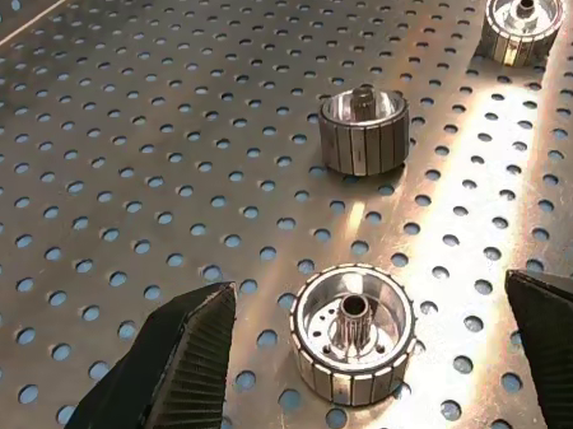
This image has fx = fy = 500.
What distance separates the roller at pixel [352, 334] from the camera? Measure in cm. approx. 14.0 cm
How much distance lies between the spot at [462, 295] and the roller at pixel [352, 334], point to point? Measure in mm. approx. 45 mm
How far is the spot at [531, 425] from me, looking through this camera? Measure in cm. approx. 13.3 cm
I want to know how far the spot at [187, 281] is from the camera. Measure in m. approx. 0.175 m
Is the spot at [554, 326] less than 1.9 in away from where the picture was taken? no
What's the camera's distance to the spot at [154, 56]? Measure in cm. approx. 26.3 cm
